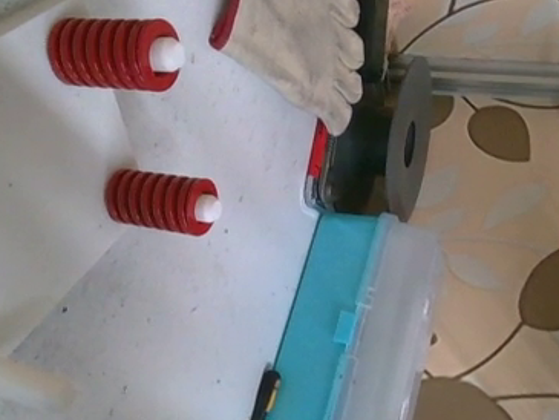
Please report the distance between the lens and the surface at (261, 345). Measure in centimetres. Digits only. 56.3
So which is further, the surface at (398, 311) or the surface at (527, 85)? surface at (527, 85)
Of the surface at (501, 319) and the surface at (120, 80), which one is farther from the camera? surface at (501, 319)
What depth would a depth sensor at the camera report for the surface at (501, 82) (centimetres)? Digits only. 79.4
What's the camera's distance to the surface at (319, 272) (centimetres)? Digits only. 62.6
